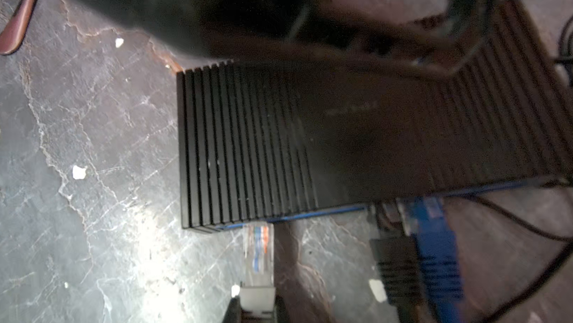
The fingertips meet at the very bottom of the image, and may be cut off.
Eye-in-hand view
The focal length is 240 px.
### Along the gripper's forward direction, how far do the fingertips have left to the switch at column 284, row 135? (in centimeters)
Around 2.8 cm forward.

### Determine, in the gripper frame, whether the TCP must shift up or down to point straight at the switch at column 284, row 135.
For pointing at the switch at column 284, row 135, the required vertical shift in gripper coordinates is up.

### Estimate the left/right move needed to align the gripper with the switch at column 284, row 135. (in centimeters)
For the switch at column 284, row 135: 1.4 cm to the right.

